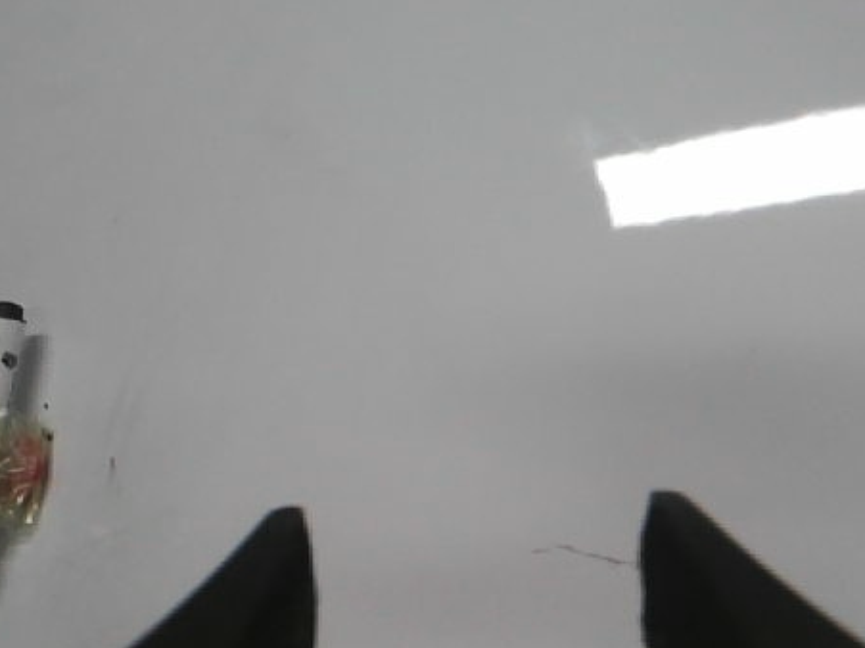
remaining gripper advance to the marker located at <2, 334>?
Approx. 27.1 cm.

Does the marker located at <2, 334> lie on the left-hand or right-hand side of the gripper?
Left.

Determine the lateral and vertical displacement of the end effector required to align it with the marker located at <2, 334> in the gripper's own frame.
Left by 19.5 cm, down by 7.6 cm.

